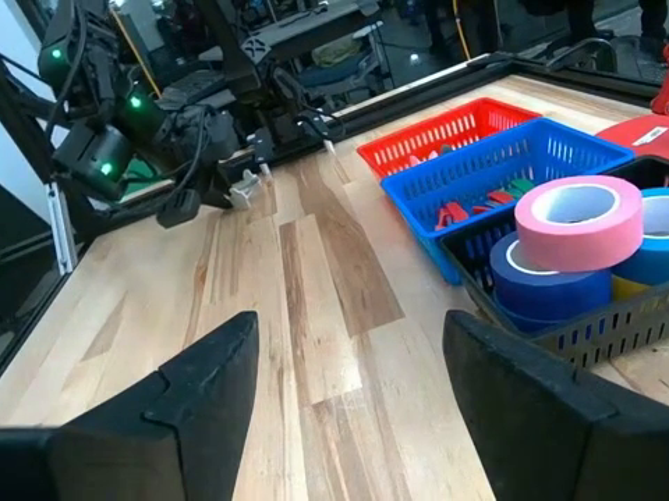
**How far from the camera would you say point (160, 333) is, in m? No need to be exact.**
around 0.42 metres

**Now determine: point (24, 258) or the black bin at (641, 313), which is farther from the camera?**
point (24, 258)

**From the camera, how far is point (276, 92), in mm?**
around 670 millimetres

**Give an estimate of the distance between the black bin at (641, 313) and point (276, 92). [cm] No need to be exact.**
around 57 centimetres

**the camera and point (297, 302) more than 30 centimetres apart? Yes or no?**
yes

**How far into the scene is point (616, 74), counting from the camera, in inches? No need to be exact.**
around 22 inches

